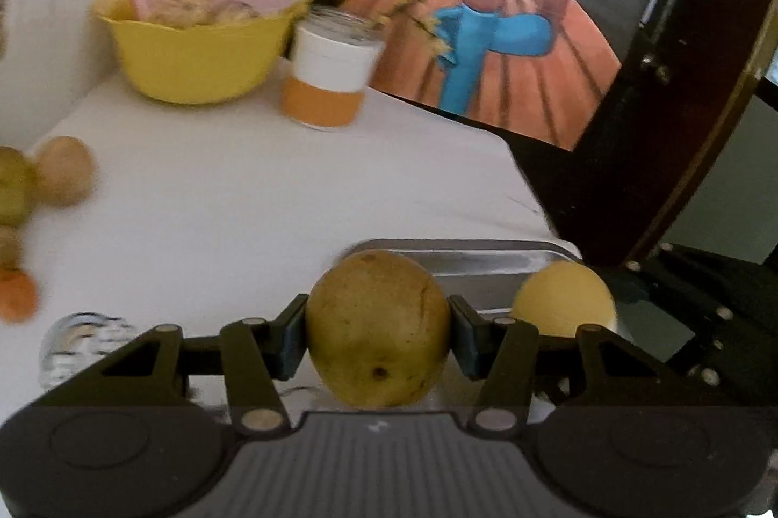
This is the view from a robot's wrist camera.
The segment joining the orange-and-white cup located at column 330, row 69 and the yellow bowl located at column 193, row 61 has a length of 122 mm.
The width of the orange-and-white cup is 78 mm.
